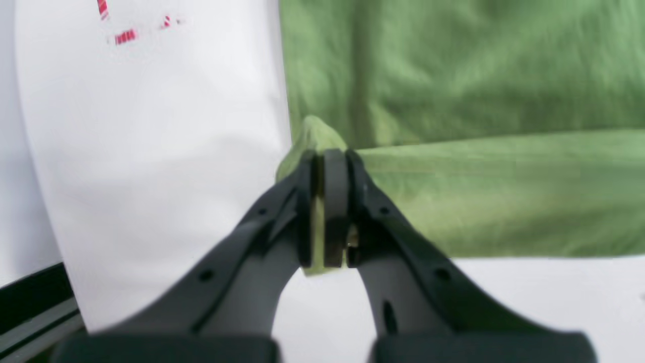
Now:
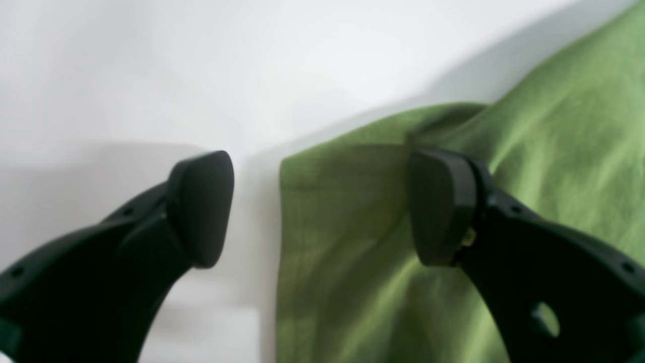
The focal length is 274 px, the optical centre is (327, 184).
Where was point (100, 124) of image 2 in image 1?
[198, 172]
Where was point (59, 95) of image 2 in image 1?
[175, 161]
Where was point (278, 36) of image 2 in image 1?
[278, 101]
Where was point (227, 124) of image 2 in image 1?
[261, 158]
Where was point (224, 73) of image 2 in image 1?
[254, 129]
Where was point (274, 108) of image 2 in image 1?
[285, 143]
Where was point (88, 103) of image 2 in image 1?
[190, 162]
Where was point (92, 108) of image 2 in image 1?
[192, 164]
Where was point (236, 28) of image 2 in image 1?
[255, 102]
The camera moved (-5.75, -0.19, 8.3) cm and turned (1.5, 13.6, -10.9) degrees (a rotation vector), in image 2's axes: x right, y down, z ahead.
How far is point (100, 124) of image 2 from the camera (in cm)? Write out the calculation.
In image 1: (198, 172)
Lens distortion: small
Without the rotation = (198, 172) rotated by (-1.5, -13.6, 10.9) degrees = (112, 143)
Shift in y = 143 - 124 = 19 px
Pixels from centre = 143 - 184 = -41 px
Depth = (focal length * move down - pixels from centre * move ahead) / shift = (274 * (-0.19) - (-41) * 8.3) / 19 = (-52.06 - (-340.3)) / 19 = 288.24 / 19 = 15.2 cm
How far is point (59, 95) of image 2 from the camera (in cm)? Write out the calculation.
In image 1: (175, 161)
Lens distortion: small
Without the rotation = (175, 161) rotated by (-1.5, -13.6, 10.9) degrees = (85, 124)
Shift in y = 124 - 95 = 29 px
Pixels from centre = 124 - 184 = -60 px
Depth = (focal length * move down - pixels from centre * move ahead) / shift = (274 * (-0.19) - (-60) * 8.3) / 29 = (-52.06 - (-498)) / 29 = 445.94 / 29 = 15.4 cm
